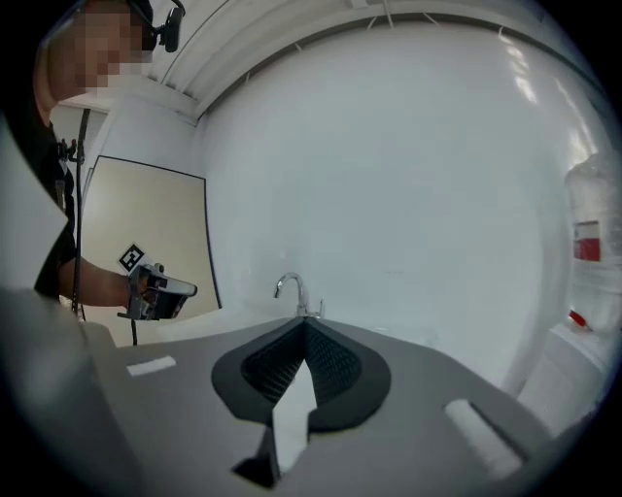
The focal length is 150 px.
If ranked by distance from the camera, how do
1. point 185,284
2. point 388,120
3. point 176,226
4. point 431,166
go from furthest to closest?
point 176,226 > point 388,120 > point 431,166 > point 185,284

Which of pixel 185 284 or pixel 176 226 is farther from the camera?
pixel 176 226

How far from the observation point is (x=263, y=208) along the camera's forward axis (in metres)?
0.76

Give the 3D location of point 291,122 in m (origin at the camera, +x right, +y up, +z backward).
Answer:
(-0.090, 0.699, -0.680)

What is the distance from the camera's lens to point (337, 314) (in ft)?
1.92

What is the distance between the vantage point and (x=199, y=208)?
103.5 centimetres

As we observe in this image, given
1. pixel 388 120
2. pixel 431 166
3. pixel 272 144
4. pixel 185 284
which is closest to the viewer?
pixel 185 284

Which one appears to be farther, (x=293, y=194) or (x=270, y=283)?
(x=270, y=283)

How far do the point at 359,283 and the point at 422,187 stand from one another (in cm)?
43.1

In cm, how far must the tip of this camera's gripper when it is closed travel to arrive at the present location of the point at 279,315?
69.7

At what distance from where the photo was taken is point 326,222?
1.985 feet

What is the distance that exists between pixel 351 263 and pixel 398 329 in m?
0.32

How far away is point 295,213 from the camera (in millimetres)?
672

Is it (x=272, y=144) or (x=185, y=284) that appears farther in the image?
(x=272, y=144)

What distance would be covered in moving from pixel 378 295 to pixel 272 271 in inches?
19.98

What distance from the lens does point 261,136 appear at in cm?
77.9

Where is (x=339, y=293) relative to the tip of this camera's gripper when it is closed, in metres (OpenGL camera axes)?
(0.140, -0.139, -0.475)

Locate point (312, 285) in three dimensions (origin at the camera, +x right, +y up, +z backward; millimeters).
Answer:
(23, -173, -638)

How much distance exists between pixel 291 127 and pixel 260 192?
406 mm

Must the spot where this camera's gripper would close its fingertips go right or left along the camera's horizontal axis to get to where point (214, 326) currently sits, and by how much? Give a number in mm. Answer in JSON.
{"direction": "left", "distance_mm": 426}

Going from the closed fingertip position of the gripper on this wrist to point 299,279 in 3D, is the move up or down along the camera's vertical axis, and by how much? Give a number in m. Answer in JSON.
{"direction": "down", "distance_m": 0.073}

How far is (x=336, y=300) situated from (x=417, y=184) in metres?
0.55

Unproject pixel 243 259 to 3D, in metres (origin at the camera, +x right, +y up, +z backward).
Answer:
(-0.384, -0.077, -0.845)

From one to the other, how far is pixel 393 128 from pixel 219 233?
3.865 ft

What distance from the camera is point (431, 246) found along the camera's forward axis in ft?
1.38

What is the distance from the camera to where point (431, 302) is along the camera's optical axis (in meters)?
0.42

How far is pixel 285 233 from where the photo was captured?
2.299ft
